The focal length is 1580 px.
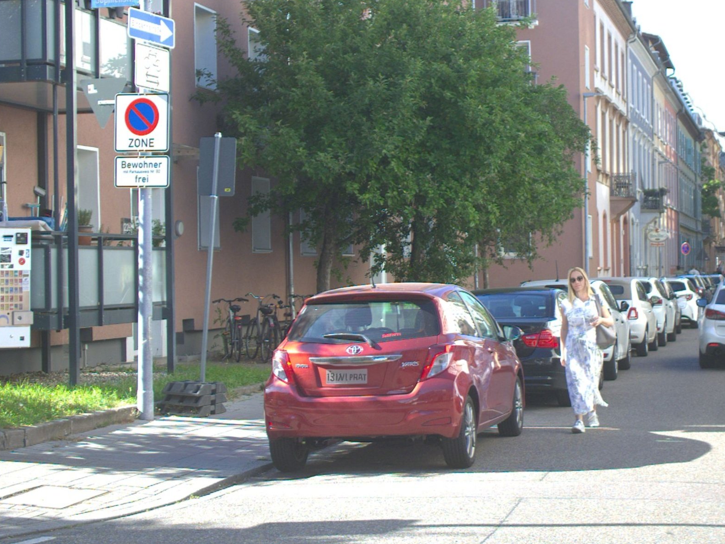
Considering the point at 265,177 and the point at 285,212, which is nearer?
the point at 285,212

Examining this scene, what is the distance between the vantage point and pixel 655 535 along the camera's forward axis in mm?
9236

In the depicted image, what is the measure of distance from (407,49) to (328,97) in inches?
74.8

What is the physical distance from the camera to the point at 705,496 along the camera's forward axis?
1086 cm

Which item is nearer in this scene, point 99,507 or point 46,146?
point 99,507

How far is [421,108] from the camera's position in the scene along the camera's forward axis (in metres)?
25.3

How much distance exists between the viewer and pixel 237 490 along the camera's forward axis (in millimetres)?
12214

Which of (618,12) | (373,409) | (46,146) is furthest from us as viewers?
(618,12)

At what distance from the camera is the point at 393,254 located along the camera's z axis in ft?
116

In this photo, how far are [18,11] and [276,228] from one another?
13.5 meters

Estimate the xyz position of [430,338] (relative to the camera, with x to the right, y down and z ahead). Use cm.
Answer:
(54, 53, 1260)

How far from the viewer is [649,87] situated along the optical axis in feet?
238

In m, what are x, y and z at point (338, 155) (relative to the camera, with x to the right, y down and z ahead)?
(-0.36, -1.74, 23.68)

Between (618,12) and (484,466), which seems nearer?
(484,466)

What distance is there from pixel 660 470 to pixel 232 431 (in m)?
4.77

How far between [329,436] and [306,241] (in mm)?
19687

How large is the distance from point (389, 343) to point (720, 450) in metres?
3.21

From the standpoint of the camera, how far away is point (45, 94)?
21.2 m

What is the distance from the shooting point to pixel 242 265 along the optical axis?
1125 inches

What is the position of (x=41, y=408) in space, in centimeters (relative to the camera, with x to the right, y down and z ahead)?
(-304, 129, 1499)

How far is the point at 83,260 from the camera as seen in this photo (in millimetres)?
18012

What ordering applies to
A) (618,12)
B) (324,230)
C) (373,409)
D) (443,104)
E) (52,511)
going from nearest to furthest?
(52,511), (373,409), (443,104), (324,230), (618,12)

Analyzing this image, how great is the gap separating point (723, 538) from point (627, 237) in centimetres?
5339
